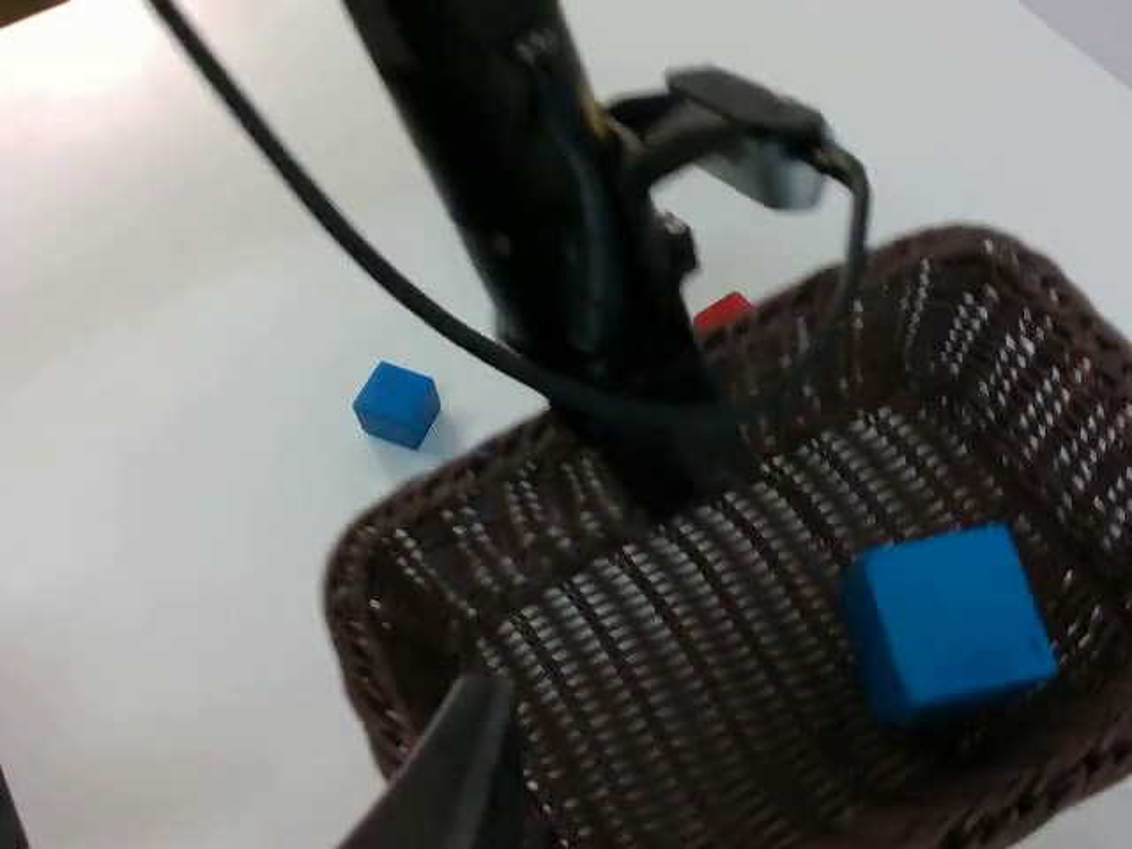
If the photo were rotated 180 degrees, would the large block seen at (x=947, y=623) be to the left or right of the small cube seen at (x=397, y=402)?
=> Left
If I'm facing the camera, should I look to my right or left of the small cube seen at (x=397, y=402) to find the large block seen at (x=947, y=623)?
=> Left
